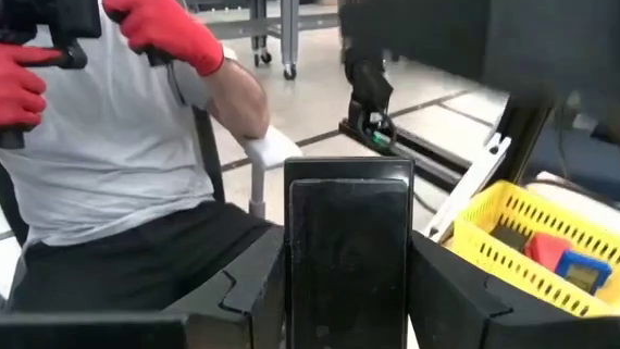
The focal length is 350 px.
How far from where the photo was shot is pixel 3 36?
0.403m

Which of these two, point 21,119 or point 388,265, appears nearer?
point 388,265

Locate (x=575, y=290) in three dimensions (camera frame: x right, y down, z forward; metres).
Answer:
(0.218, 0.096, 0.284)

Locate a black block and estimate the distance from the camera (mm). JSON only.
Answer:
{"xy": [346, 271], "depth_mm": 92}

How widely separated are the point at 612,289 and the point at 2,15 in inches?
26.66

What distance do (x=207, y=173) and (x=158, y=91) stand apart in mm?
242

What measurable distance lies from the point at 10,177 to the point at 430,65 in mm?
895

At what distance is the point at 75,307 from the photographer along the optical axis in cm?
56.2

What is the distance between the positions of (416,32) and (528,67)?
0.025 metres

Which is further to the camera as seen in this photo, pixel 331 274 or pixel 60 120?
pixel 60 120

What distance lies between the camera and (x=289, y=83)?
3.144 m

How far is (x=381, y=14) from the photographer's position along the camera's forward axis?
85 mm

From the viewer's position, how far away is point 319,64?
3.658 m

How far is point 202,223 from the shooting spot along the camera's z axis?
2.333 ft

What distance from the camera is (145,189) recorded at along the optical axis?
27.11 inches

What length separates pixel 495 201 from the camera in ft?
1.355

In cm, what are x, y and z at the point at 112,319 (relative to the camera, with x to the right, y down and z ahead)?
(-2.0, 1.5, 3.5)

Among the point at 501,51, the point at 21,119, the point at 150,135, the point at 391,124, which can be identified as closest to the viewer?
the point at 501,51
